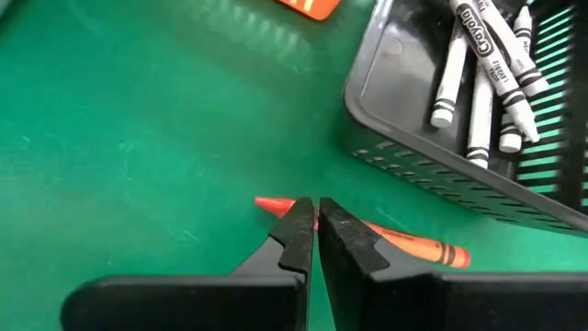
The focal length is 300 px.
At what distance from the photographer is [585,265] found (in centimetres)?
14.2

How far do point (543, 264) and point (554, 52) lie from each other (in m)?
0.105

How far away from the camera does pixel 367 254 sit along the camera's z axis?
0.217ft

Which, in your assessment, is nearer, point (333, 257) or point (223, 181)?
point (333, 257)

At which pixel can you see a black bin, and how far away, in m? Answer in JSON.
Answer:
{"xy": [412, 87], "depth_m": 0.145}

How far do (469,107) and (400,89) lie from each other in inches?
1.49

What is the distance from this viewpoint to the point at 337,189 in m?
0.127

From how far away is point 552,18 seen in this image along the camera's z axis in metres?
0.161

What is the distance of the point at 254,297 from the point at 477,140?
13.7cm

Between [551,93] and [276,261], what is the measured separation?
0.525 ft

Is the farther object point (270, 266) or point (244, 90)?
point (244, 90)

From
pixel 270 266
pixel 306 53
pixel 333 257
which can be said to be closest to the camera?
pixel 270 266

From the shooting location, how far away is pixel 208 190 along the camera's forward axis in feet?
0.381

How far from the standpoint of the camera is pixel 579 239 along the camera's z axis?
145mm

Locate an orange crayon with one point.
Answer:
(404, 241)

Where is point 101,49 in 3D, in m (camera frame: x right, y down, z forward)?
(-0.078, -0.047, 0.122)

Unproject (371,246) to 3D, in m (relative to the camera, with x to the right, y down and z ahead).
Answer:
(0.018, 0.020, 0.069)

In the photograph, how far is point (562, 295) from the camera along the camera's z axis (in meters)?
0.035

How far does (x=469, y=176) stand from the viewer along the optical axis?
0.268ft
